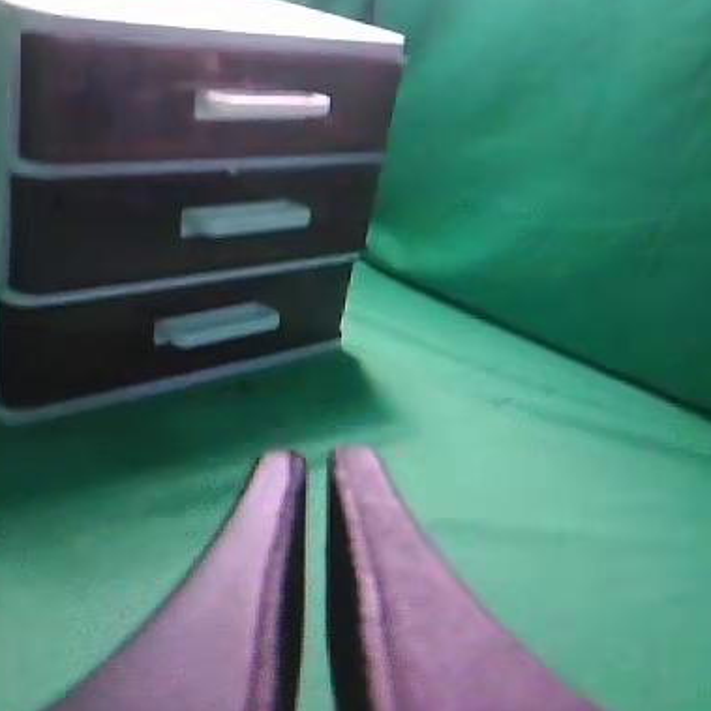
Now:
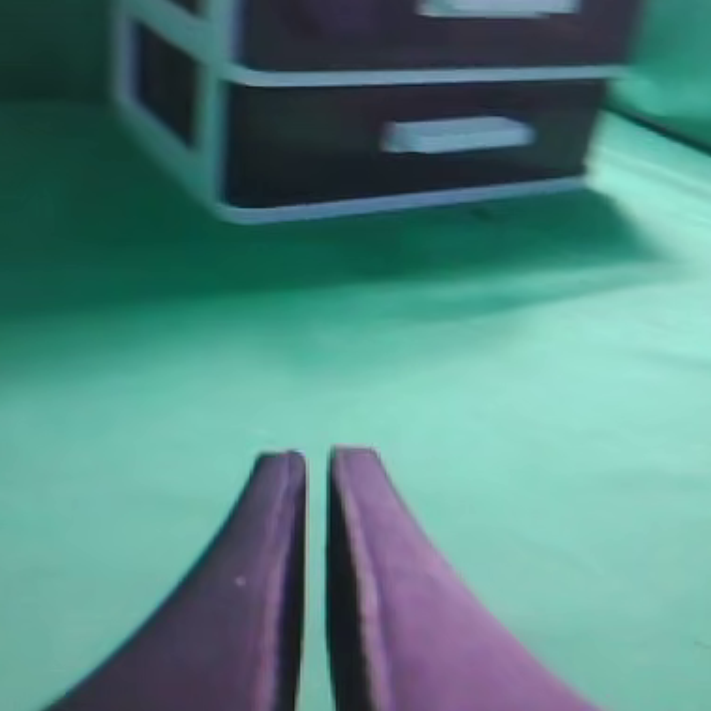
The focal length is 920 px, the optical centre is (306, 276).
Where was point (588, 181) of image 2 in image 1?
[341, 344]
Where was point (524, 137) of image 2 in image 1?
[275, 323]
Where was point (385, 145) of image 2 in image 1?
[155, 340]
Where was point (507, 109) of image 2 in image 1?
[261, 298]
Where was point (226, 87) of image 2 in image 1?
[1, 307]
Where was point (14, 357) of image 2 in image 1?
out of view
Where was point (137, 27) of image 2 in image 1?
out of view
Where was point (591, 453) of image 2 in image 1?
hidden
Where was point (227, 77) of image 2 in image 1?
[2, 299]
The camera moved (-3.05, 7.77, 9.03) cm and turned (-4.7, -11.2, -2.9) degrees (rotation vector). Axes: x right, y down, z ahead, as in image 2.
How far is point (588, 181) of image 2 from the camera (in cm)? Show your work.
Same point in image 1: (341, 344)
Lens distortion: small
Without the rotation = (341, 344) rotated by (4.7, 11.2, 2.9) degrees = (523, 275)
Disparity in y = 275 − 181 = 94 px
Pixels from centre = 275 − 276 = -1 px
Depth = (focal length × move down − pixels from centre × move ahead) ÷ disparity = (920 × 7.77 − (-1) × 9.03) ÷ 94 = (7148.4 − (-9.03)) ÷ 94 = 7157.43 ÷ 94 = 76.1 cm
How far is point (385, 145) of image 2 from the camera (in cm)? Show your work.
Same point in image 1: (155, 340)
Lens distortion: small
Without the rotation = (155, 340) rotated by (4.7, 11.2, 2.9) degrees = (335, 261)
Disparity in y = 261 − 145 = 116 px
Pixels from centre = 261 − 276 = -15 px
Depth = (focal length × move down − pixels from centre × move ahead) ÷ disparity = (920 × 7.77 − (-15) × 9.03) ÷ 116 = (7148.4 − (-135.45)) ÷ 116 = 7283.85 ÷ 116 = 62.8 cm
